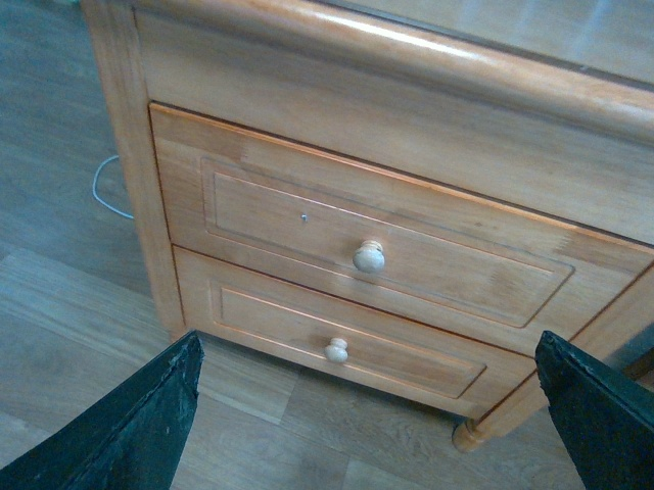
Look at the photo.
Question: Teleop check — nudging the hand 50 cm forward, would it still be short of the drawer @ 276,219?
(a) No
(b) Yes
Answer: (a) No

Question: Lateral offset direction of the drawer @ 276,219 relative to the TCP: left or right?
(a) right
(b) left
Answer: (b) left

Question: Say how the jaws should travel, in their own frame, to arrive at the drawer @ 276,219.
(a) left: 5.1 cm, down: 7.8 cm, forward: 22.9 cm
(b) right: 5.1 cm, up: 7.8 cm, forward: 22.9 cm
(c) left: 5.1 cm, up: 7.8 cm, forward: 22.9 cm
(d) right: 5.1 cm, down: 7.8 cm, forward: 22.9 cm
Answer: (a) left: 5.1 cm, down: 7.8 cm, forward: 22.9 cm

